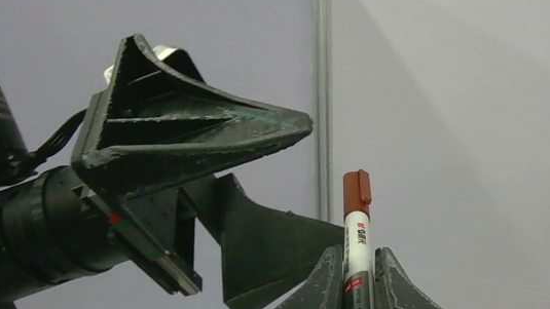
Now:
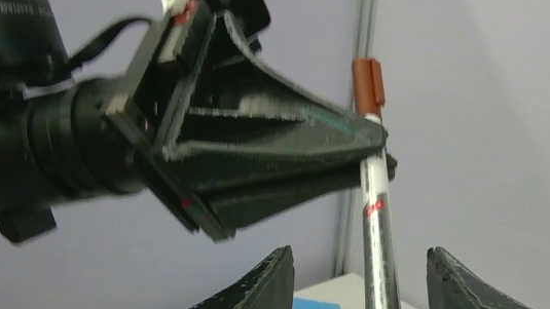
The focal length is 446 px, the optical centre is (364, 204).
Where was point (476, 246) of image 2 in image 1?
[458, 303]
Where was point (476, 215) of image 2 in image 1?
[453, 272]
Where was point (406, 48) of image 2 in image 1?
[364, 124]
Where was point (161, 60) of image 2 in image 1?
moved
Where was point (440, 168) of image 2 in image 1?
[412, 232]
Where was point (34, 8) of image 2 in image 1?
moved
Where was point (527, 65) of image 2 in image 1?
[476, 127]
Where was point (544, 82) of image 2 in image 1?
[494, 141]
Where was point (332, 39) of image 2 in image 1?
hidden
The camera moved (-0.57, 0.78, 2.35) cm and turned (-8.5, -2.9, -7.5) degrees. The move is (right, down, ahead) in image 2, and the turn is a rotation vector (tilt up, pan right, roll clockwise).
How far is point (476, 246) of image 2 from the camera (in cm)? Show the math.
In image 1: (458, 303)
Lens distortion: small
Corrected for the turn = (458, 303) rotated by (8.5, 2.9, 7.5) degrees = (470, 249)
Disparity in x = 470 − 476 = -6 px, too small to triangulate
Depth ≈ 84.0 cm
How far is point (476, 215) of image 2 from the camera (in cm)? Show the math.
In image 1: (453, 272)
Lens distortion: small
Corrected for the turn = (453, 272) rotated by (8.5, 2.9, 7.5) degrees = (470, 218)
Disparity in x = 470 − 476 = -6 px, too small to triangulate
Depth ≈ 83.0 cm
